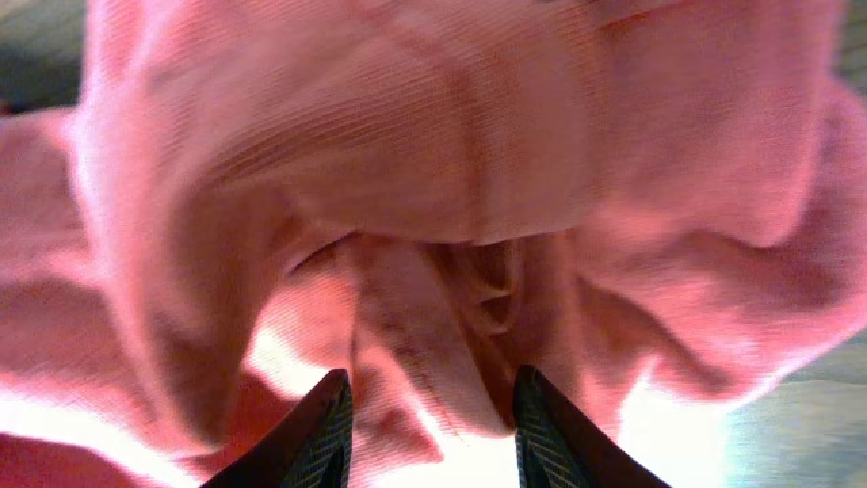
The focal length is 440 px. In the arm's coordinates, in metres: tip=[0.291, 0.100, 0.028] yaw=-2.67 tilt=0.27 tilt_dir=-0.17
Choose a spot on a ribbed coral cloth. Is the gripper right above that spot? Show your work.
Ribbed coral cloth: pixel (426, 194)
Going straight down, the gripper lands at: (434, 387)
Error right in the picture ≈ -0.001 m
Error up in the picture ≈ 0.045 m
Picture right, in the arm's axes = (cos(yaw), sin(yaw)) = (cos(-2.67), sin(-2.67)) = (-0.891, -0.454)
Picture up, in the arm's axes = (-sin(yaw), cos(yaw)) = (0.454, -0.891)
Move = error right * picture right + error up * picture up = -0.001 * (-0.891, -0.454) + 0.045 * (0.454, -0.891) = (0.021, -0.040) m
New position = tip + move = (0.291, 0.100) + (0.021, -0.040) = (0.312, 0.060) m
Length of the move = sqrt(0.021^2 + (-0.040)^2) = 0.045 m
Lined up (within 0.02 m)? 0.045 >= 0.02, so no
